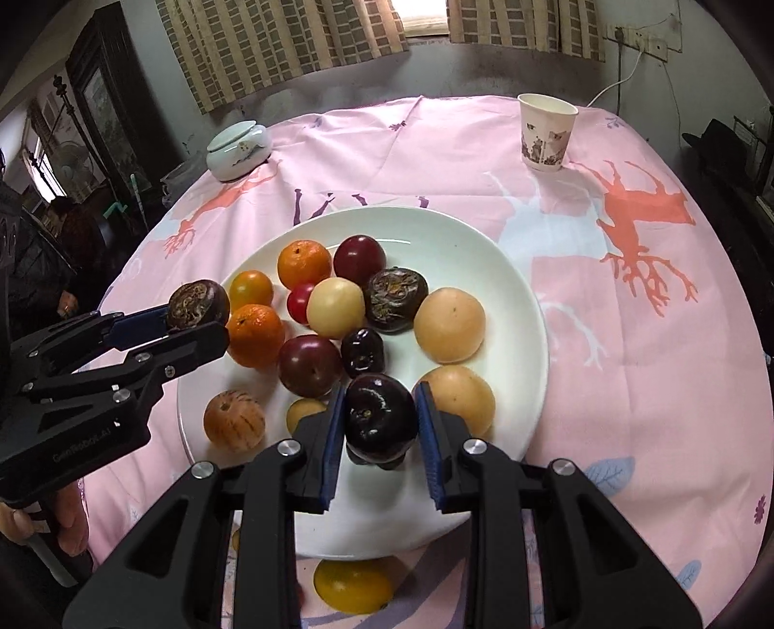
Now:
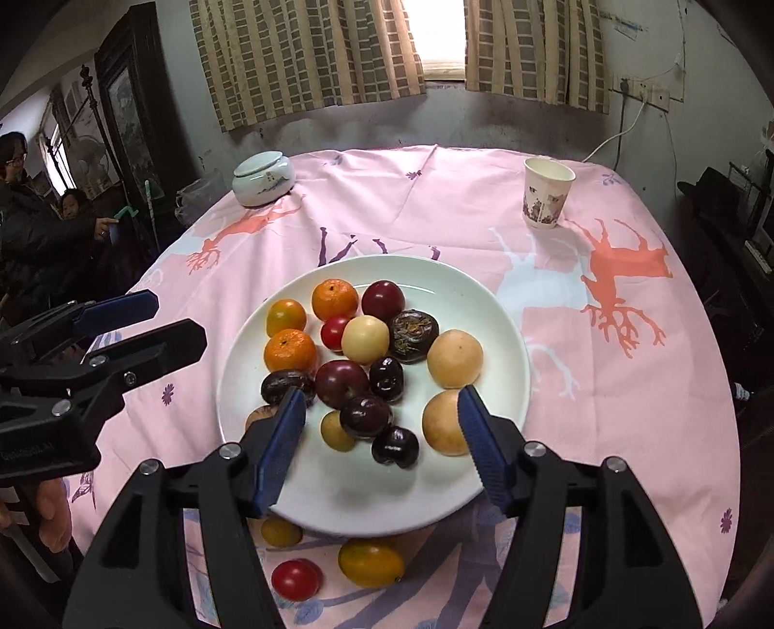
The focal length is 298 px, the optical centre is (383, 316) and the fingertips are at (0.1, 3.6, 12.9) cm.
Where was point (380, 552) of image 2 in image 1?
[361, 577]
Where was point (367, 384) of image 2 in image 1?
[340, 363]
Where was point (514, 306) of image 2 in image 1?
[521, 256]
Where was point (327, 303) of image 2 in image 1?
[293, 268]
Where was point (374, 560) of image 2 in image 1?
[353, 585]
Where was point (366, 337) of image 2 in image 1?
[334, 304]
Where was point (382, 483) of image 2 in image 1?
[364, 489]
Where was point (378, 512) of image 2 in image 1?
[359, 526]
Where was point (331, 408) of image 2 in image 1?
[297, 395]
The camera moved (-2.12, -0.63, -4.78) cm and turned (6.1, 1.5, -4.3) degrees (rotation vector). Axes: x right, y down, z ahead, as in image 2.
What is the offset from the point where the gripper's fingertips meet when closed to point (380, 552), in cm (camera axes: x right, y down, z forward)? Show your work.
Same point in image 1: (361, 577)
Lens distortion: too large to triangulate
Estimated depth: about 13.5 cm
Right of the camera: about -0.2 cm
Down from the camera: about 14.0 cm
Offset = (right, down, depth) - fingertips = (-0.2, 14.0, 13.5) - (0.1, 3.6, 12.9) = (-0.3, 10.4, 0.6) cm
Would the fingertips close on that exact spot? no
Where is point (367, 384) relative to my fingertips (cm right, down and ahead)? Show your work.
Same point in image 1: (340, 363)
Lens distortion: small
Without the rotation = (340, 363) rotated by (-6.1, -1.5, 4.3) degrees = (326, 393)
Disparity in x = 326 - 367 = -41 px
Pixels from centre = 326 - 383 = -57 px
Depth = (focal length * move right - pixels from centre * move ahead) / disparity = (298 * (-2.12) - (-57) * (-4.78)) / (-41) = (-631.76 - 272.46) / (-41) = -904.22 / (-41) = 22.1 cm
Right of the camera = (x - centre x) * depth / focal length = (367 - 383) * 22.1 / 298 = -1.2 cm
Down from the camera = (y - centre y) * depth / focal length = (384 - 316) * 22.1 / 298 = 5.0 cm
Offset = (right, down, depth) - fingertips = (-1.2, 5.0, 22.1) - (0.1, 3.6, 12.9) = (-1.3, 1.4, 9.2) cm
Would the fingertips close on that exact spot? no
